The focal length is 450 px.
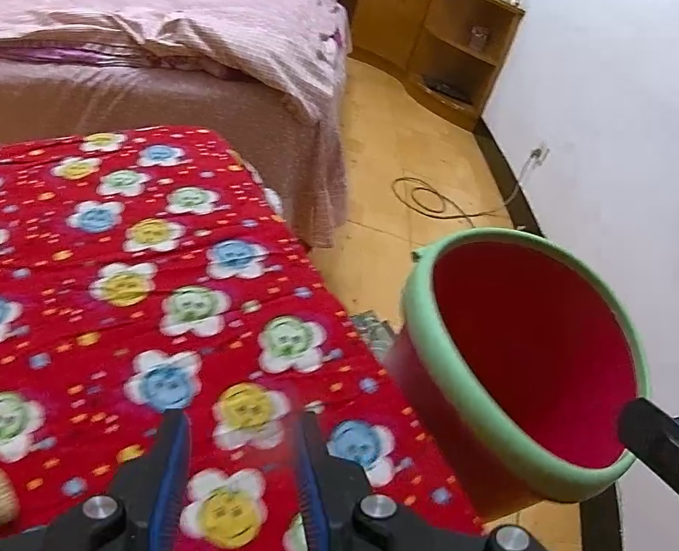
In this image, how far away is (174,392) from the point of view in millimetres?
208

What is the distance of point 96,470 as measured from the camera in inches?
6.49

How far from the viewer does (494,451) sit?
0.783 feet

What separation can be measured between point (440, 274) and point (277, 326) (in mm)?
172

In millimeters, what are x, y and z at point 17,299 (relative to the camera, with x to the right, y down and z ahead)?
(-187, 11, 212)

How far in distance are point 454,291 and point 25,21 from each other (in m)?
1.098

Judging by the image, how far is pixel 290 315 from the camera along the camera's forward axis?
264mm

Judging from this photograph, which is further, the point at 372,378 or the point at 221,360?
the point at 372,378

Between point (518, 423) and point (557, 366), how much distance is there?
91mm

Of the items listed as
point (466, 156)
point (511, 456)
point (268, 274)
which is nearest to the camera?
point (511, 456)

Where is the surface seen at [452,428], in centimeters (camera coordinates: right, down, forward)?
(7.3, 9.2, 26.0)

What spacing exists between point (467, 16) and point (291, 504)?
2807 mm

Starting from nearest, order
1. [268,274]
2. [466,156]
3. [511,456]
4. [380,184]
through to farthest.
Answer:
[511,456] < [268,274] < [380,184] < [466,156]

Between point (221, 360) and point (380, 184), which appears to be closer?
point (221, 360)

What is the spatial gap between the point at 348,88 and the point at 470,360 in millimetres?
2204

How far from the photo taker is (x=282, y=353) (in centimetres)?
24.4

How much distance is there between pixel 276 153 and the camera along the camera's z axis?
2.787 ft

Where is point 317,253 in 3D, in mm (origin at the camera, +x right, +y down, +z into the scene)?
(-59, -60, 1228)

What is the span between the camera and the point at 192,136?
0.396 meters

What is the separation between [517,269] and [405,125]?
1.933 metres

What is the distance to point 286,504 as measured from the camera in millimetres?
184

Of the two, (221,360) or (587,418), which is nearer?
(221,360)

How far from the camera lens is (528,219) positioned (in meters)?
1.648
